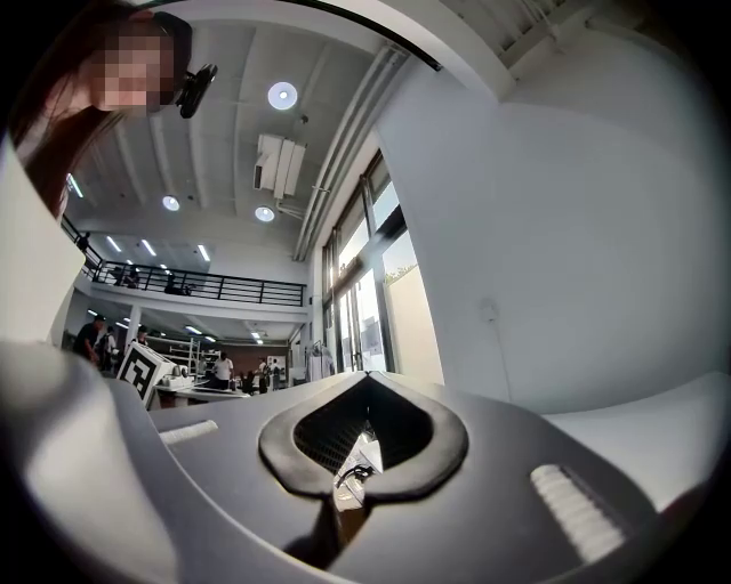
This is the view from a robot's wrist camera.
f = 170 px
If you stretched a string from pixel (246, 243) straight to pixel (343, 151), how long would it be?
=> 16.3 feet.
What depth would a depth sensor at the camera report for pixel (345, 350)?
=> 10.6 feet.
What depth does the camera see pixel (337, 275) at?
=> 14.2 feet.
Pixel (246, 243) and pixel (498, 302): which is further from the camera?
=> Pixel (246, 243).
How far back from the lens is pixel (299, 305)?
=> 19.5 feet.
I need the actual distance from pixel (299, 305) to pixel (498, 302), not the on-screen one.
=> 19.9 feet.
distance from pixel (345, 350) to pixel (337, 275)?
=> 6.3 feet.
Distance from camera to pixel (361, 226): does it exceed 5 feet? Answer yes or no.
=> Yes.
